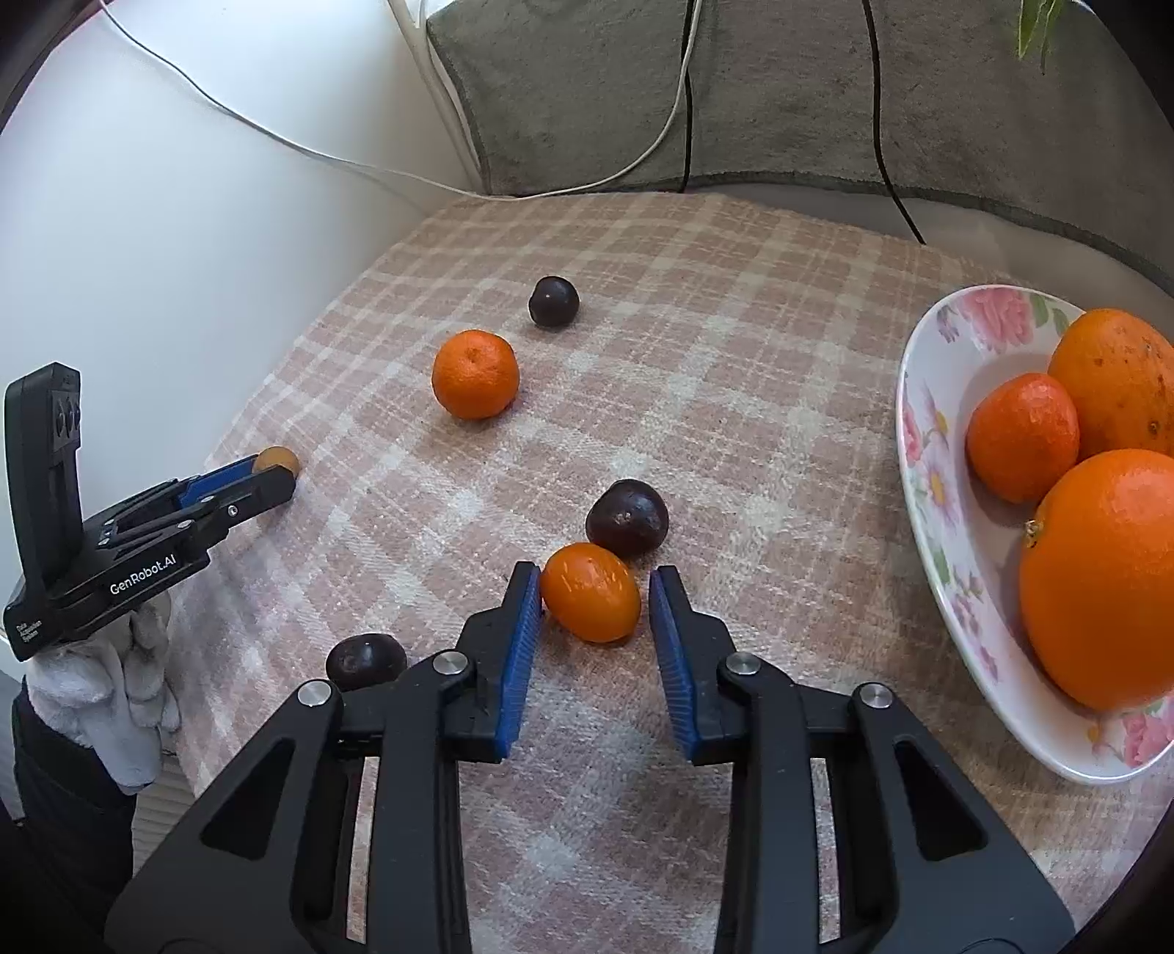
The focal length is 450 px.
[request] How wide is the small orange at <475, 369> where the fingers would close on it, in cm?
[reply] 4
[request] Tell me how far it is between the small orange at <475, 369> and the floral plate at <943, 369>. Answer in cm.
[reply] 17
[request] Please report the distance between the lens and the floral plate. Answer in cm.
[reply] 11
